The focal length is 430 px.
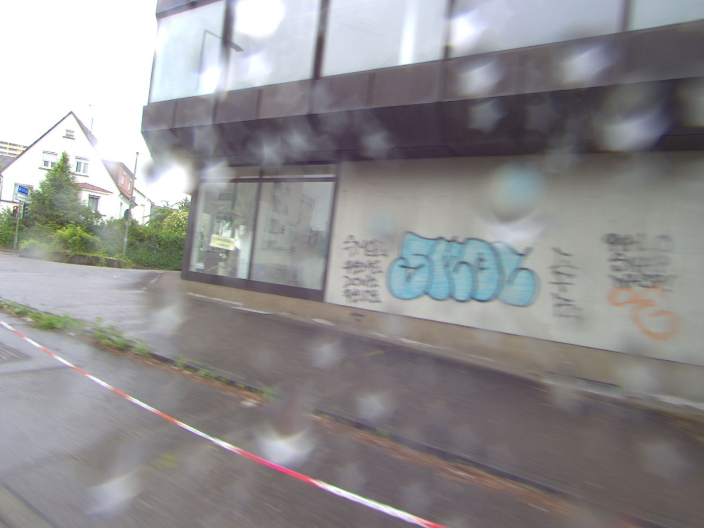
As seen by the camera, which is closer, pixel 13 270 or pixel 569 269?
pixel 569 269

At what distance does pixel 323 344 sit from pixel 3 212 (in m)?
37.6

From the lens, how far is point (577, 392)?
632cm

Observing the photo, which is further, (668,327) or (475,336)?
(475,336)

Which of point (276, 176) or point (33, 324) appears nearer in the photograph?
point (33, 324)

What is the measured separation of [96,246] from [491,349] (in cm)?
2057

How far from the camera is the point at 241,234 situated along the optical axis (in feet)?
35.9

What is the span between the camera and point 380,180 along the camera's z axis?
8839 mm

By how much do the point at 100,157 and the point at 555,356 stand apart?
38834 mm

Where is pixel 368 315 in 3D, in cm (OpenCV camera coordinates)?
(34, 99, 871)

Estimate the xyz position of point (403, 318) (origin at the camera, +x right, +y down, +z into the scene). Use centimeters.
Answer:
(99, 101, 835)

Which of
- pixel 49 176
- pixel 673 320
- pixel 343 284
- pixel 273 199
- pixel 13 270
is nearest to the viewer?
pixel 673 320

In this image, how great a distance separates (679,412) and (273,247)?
8374 millimetres

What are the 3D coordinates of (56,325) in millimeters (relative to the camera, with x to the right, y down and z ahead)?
(-4451, 893, 6422)

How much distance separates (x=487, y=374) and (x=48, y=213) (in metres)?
35.5

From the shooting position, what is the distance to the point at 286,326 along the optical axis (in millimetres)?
8420

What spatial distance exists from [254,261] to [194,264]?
221 centimetres

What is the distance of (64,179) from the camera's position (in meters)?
32.2

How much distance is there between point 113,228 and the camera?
33527 mm

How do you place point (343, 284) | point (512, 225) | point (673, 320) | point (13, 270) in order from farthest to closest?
point (13, 270) → point (343, 284) → point (512, 225) → point (673, 320)

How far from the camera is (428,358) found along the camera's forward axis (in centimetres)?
738

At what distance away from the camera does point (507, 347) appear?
7369 millimetres

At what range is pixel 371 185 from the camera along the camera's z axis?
892 cm
